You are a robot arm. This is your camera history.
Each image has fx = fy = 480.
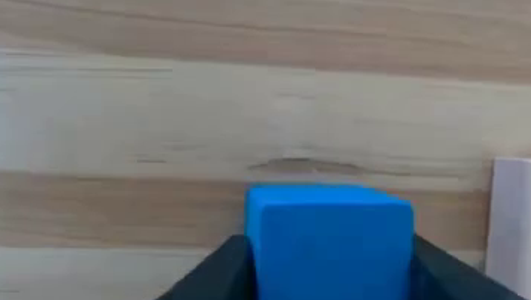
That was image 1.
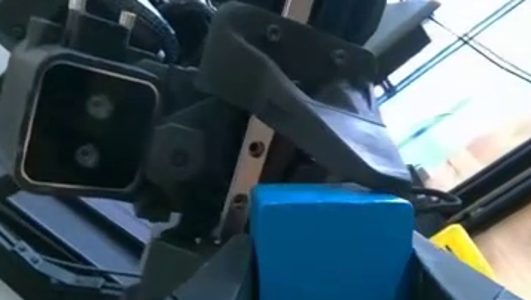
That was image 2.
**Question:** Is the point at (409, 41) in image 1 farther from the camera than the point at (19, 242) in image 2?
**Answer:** no

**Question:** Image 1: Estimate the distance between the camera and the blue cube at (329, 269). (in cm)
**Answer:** 9.0 centimetres

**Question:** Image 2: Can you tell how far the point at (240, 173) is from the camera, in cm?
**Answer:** 17.6 centimetres

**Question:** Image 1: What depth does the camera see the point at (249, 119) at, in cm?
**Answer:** 11.9 centimetres

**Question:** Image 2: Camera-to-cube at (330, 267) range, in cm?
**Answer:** 9.1 centimetres

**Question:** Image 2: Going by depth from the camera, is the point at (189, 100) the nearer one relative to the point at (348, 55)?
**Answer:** no

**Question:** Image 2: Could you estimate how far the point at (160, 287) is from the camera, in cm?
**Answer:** 17.0 centimetres

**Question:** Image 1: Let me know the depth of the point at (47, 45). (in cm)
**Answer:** 11.2 centimetres

